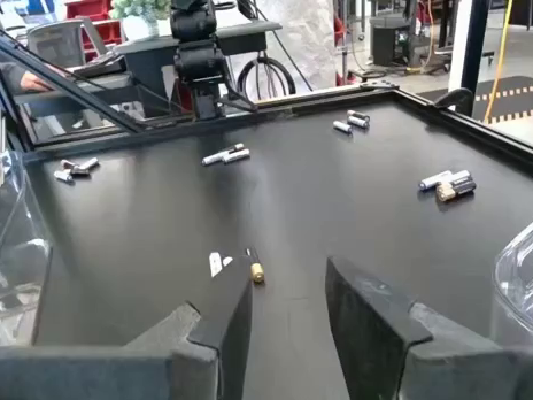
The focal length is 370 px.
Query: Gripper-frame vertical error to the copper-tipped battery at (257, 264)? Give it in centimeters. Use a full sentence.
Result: In the gripper frame, the vertical correction needed to align with the copper-tipped battery at (257, 264) is 10.6 cm down.
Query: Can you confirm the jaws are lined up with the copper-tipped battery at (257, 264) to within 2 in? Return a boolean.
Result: False
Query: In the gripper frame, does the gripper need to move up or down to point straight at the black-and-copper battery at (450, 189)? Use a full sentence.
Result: In the gripper's frame, pointing straight at the black-and-copper battery at (450, 189) requires the gripper to move down.
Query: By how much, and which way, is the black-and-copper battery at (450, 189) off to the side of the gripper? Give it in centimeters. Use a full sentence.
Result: Measured left/right from the fingertips, the black-and-copper battery at (450, 189) sits 20.6 cm to the right.
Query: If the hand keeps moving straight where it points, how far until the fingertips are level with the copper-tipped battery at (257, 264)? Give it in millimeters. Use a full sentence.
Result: To be level with the copper-tipped battery at (257, 264), the gripper must still advance 200 mm.
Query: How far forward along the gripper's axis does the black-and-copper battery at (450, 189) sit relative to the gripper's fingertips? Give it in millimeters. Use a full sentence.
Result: Projected onto the approach axis, the distance from the fingertips to the black-and-copper battery at (450, 189) comes to 285 mm.
